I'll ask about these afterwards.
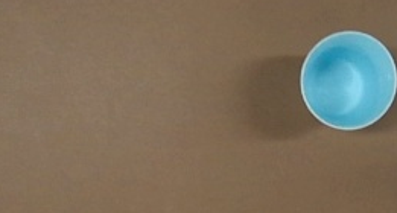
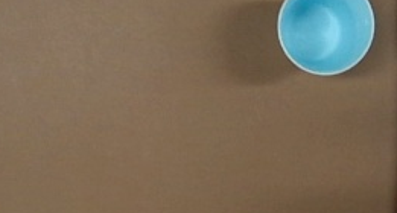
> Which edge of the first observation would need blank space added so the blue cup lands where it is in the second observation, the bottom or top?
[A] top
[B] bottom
B
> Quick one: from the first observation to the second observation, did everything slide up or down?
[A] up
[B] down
A
